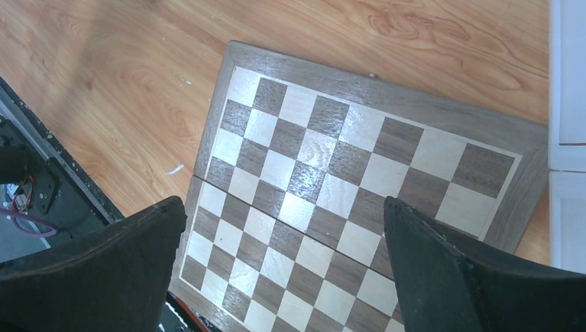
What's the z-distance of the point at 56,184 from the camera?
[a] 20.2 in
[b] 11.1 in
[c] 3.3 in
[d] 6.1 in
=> a
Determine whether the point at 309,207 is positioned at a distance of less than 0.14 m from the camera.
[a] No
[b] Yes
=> a
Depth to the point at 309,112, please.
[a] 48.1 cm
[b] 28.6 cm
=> b
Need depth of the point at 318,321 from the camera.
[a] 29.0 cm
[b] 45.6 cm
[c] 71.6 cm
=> a
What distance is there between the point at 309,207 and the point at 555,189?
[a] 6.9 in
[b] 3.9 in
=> a
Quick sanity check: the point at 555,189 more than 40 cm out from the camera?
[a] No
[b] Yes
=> a
